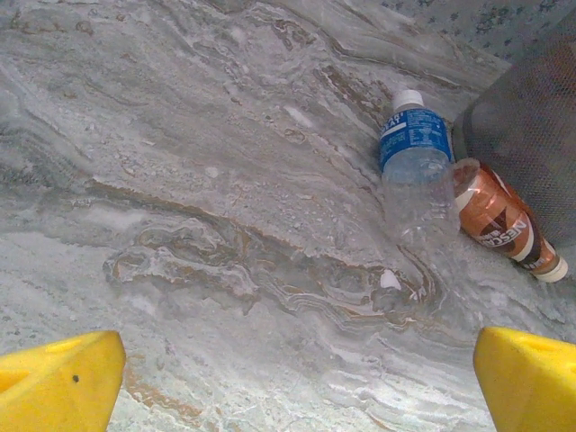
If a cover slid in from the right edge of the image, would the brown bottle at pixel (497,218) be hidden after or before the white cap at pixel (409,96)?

before

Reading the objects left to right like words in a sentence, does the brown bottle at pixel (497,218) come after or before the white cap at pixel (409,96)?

after

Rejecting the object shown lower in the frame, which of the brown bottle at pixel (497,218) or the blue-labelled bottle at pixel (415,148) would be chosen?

the blue-labelled bottle

